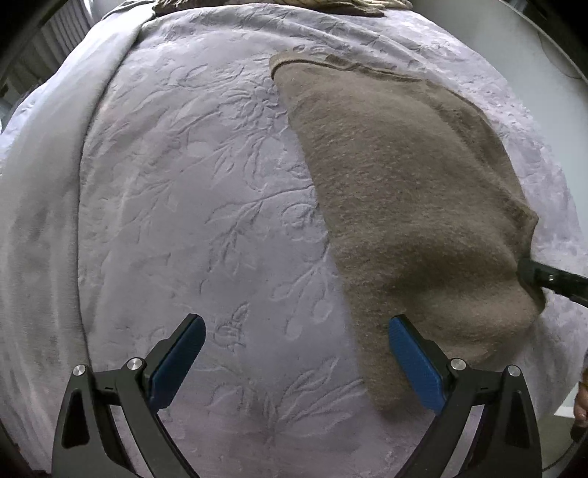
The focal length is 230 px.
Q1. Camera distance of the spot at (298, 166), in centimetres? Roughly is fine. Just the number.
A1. 17

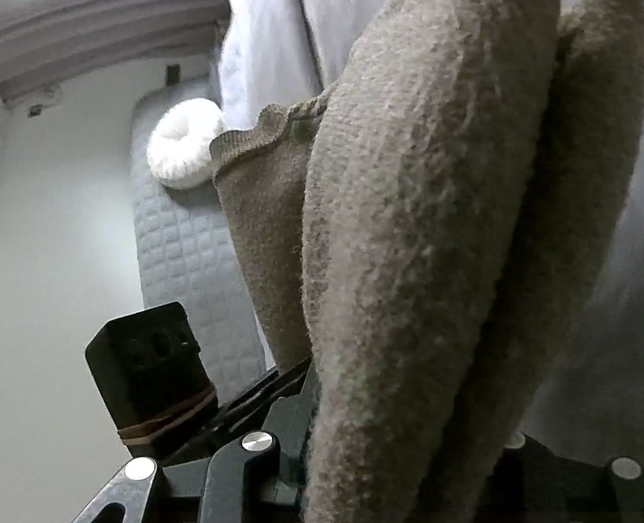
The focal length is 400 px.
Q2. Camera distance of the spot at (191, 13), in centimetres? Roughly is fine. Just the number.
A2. 174

